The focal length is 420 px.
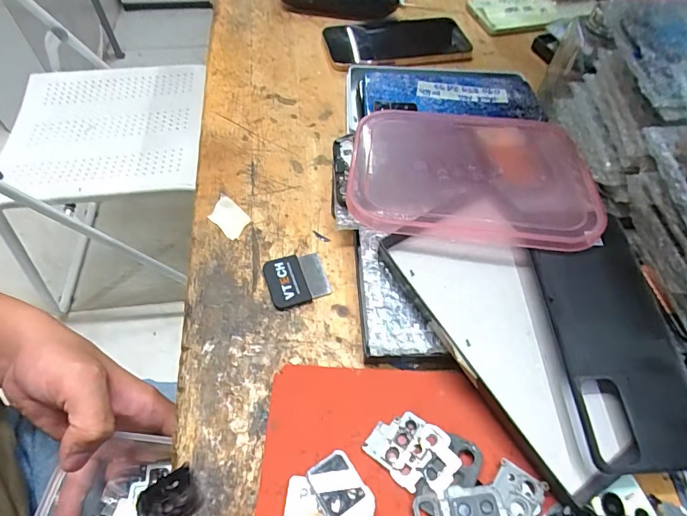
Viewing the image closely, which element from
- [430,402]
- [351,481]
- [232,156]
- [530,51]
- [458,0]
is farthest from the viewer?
[458,0]

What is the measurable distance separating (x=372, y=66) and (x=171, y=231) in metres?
0.920

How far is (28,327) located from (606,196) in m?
0.400

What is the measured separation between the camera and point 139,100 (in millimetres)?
823

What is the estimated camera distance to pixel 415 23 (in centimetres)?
45.2

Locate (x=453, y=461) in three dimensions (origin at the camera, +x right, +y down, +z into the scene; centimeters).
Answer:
(5.9, 10.9, 22.4)

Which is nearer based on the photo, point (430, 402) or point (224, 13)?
point (430, 402)

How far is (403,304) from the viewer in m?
0.261

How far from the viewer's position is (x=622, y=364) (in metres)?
0.229

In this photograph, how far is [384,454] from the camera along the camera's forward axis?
0.227 m

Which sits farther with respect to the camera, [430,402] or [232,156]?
[232,156]

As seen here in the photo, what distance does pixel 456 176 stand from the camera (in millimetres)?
290

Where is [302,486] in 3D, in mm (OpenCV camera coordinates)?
(-21, 118, 215)

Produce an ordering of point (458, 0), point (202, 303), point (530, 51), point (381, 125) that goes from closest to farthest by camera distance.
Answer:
point (202, 303)
point (381, 125)
point (530, 51)
point (458, 0)

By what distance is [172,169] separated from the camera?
724 millimetres

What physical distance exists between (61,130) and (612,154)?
874mm

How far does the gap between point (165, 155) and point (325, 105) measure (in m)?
0.452

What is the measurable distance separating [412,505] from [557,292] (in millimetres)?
144

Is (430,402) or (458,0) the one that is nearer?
(430,402)

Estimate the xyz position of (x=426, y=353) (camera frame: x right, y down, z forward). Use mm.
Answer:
(50, 57, 249)

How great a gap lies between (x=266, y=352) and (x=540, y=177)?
22.6 centimetres

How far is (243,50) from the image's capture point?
0.444 meters

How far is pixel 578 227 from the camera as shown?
26.1 cm
